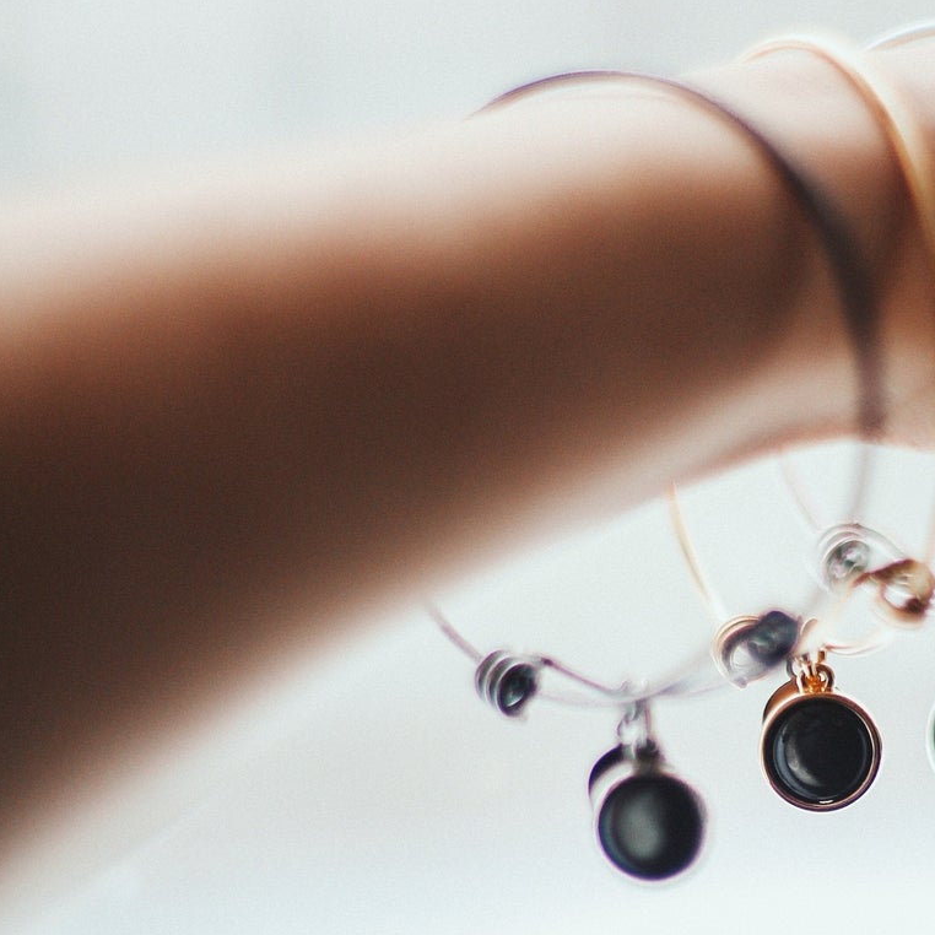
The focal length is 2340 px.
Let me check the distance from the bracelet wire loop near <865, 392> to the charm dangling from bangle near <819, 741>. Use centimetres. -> About 3.9 centimetres.
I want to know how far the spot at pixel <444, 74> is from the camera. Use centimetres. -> About 35.1 centimetres.
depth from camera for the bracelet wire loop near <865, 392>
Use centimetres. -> About 25.3 centimetres.
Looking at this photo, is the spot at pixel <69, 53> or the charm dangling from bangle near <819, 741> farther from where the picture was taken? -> The spot at pixel <69, 53>.
